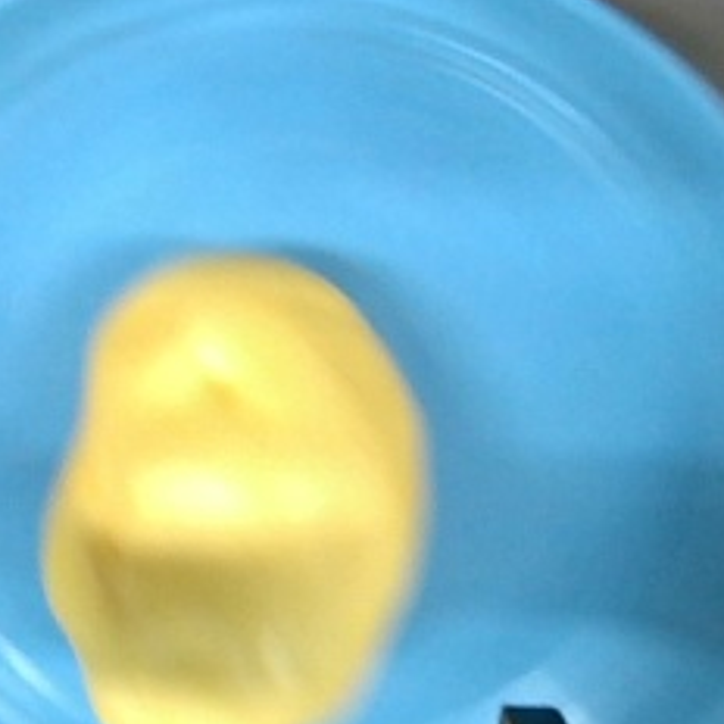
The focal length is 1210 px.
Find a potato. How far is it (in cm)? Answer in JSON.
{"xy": [232, 507], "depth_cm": 18.8}
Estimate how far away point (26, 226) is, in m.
0.221
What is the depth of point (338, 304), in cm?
19.8
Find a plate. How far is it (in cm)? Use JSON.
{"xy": [631, 285], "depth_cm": 21.7}
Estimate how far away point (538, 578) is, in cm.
23.7
